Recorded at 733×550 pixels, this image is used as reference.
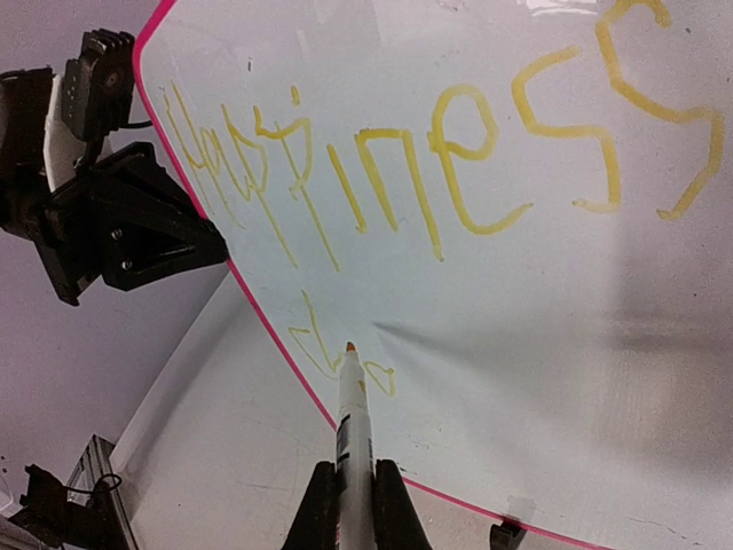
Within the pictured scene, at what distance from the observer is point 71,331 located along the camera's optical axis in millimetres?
502

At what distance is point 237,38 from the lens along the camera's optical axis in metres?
0.103

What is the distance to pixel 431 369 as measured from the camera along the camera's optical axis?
14.7 centimetres

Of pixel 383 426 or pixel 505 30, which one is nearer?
pixel 505 30

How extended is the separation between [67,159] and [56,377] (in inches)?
20.07

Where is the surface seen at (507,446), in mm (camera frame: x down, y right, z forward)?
(72, 63, 148)

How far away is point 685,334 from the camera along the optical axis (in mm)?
74

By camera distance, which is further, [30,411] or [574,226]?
[30,411]

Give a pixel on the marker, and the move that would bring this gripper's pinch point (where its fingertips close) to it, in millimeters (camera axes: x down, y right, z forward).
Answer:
(353, 413), offset (-11, -4, 18)

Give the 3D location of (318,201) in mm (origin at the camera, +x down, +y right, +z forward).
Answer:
(-24, -13, 126)

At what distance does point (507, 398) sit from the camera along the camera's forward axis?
0.130 metres

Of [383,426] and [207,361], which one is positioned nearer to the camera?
[383,426]

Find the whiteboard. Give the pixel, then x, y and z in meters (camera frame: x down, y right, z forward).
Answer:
(549, 377), at (0.032, 0.060, 0.111)

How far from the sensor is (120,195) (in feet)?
0.582

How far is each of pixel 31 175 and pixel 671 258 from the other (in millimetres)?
320

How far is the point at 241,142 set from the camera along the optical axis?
13.2cm

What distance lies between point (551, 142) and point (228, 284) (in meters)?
0.611

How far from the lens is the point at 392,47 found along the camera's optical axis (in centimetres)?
7.9

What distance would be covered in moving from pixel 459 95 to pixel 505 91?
11mm
